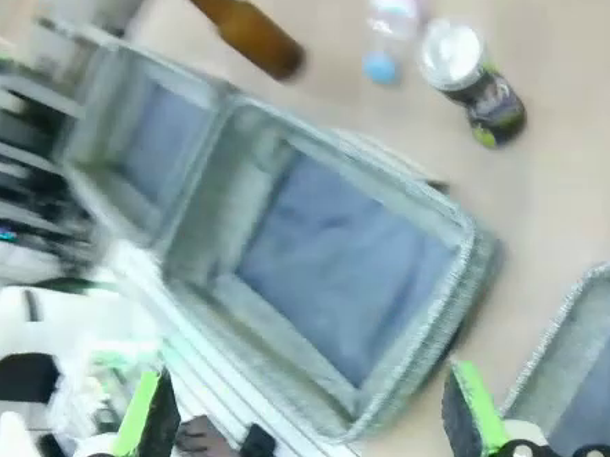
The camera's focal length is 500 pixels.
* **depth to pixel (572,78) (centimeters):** 41.1
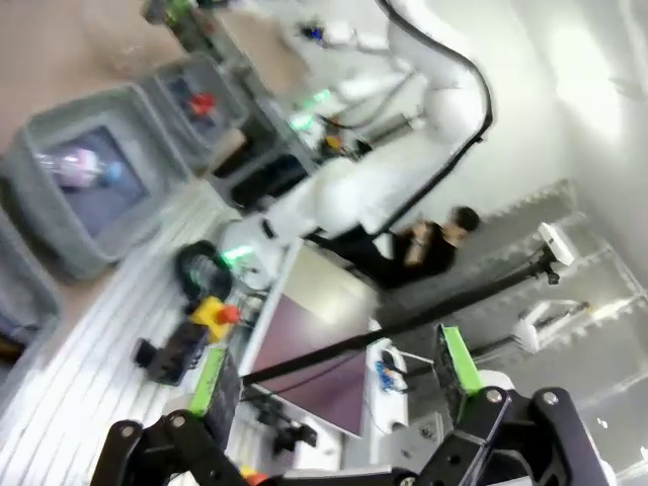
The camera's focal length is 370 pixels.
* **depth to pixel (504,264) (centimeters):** 327.1
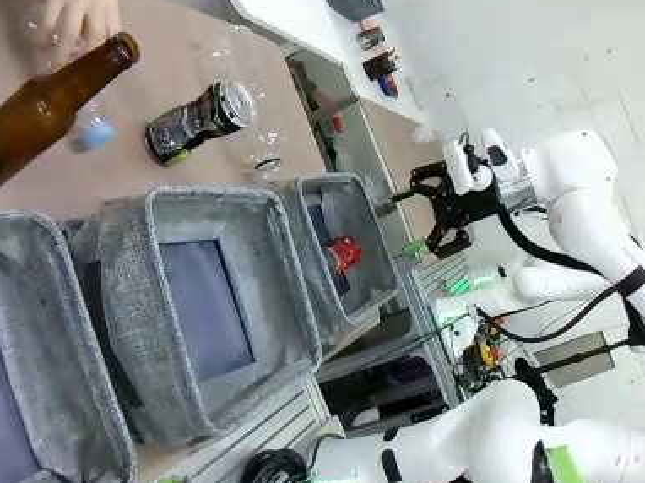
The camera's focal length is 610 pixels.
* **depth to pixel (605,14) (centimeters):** 302.6
